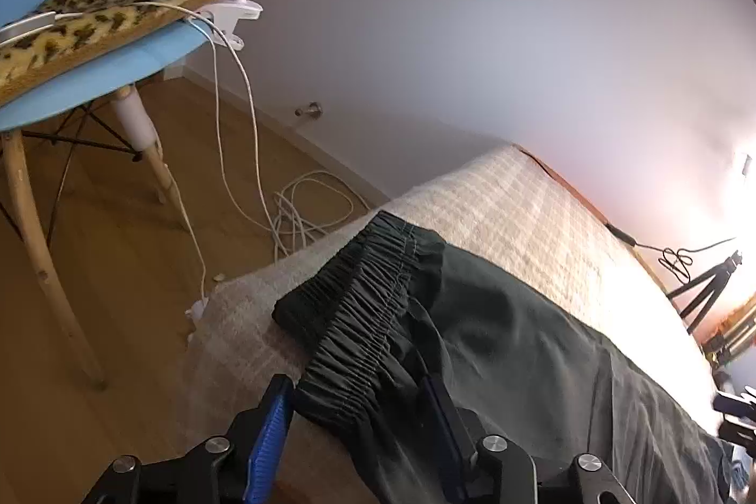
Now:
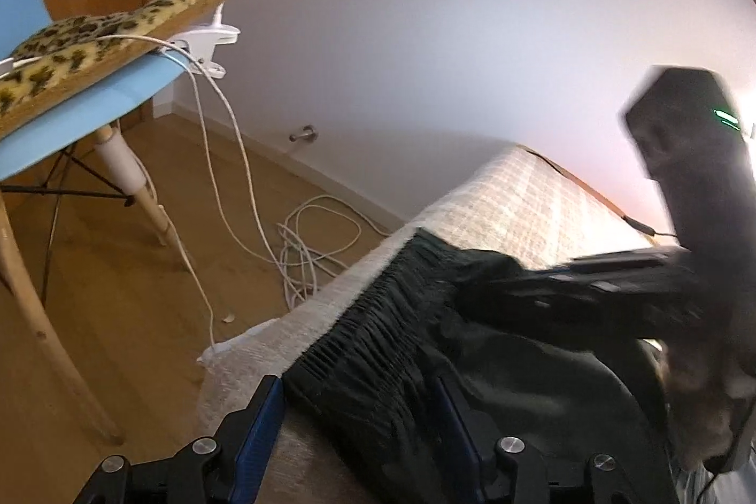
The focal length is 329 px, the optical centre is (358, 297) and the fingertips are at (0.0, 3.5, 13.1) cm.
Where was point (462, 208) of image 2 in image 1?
[445, 192]
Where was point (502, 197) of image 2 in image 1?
[485, 187]
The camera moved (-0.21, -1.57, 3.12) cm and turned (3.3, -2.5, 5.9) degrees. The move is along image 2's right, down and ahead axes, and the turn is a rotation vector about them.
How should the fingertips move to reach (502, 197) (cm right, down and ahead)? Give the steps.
In image 1: (485, 187)
Lens distortion: too large to triangulate
Depth ≈ 28.9 cm
Right of the camera ≈ 14.1 cm
Down from the camera ≈ -9.8 cm
From the fingertips = (right, down, depth) − fingertips = (14.1, -9.8, 28.9) − (0.0, 3.5, 13.1) = (14.1, -13.3, 15.8) cm
Between the fingers? no
